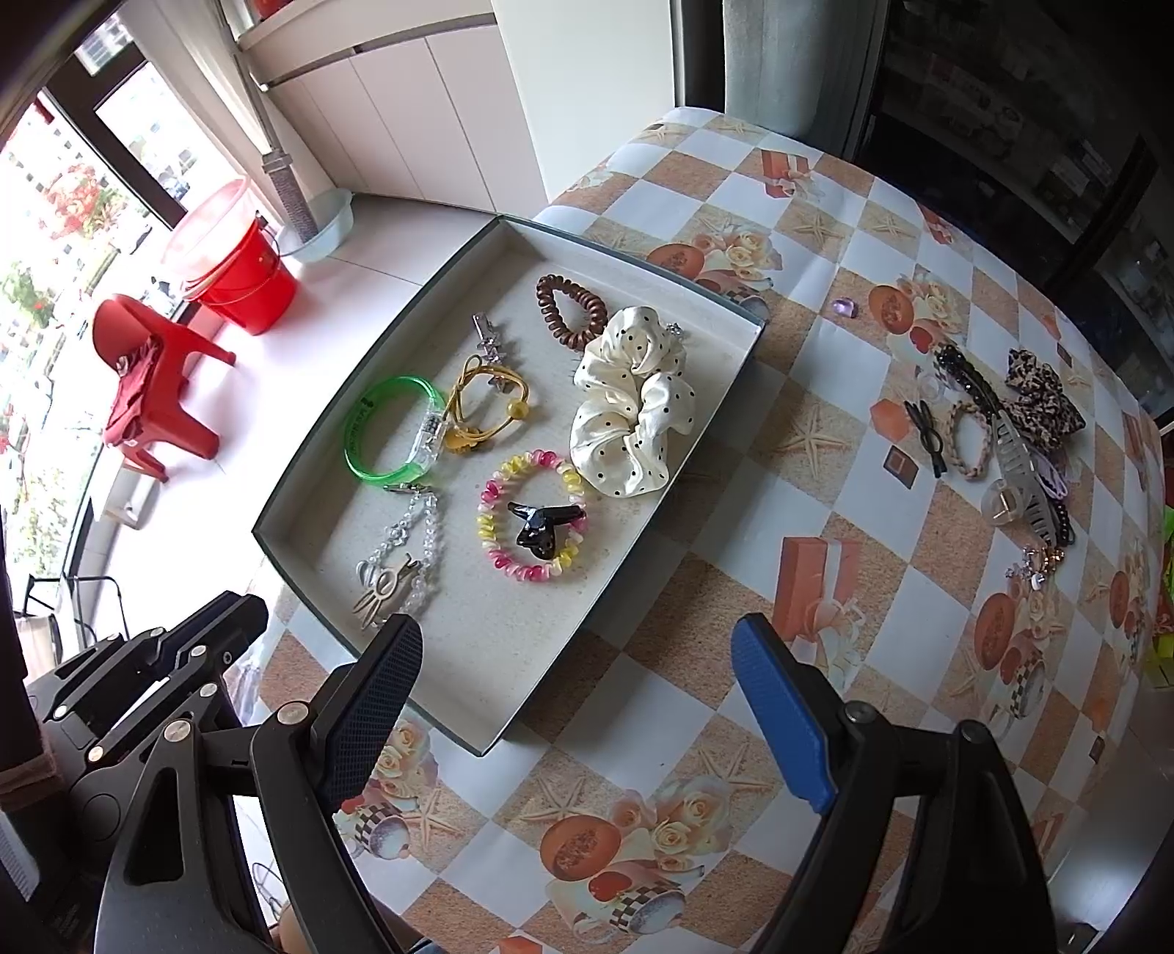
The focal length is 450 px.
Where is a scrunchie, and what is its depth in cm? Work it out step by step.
Position in the image: (629, 376)
Opposite edges: (627, 496), (639, 306)
Apparent span = √((639 − 627)² + (496 − 306)²) = 190 px
Real span ≈ 10.1 cm
Distance from the camera = focal length × real span ÷ apparent span = 450 × 10.1 ÷ 190 = 23.9 cm
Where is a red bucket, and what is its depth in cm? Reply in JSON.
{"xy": [250, 286], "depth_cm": 99.5}
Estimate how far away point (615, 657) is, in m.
0.236
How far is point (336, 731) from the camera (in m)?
0.071
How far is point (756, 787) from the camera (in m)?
0.202
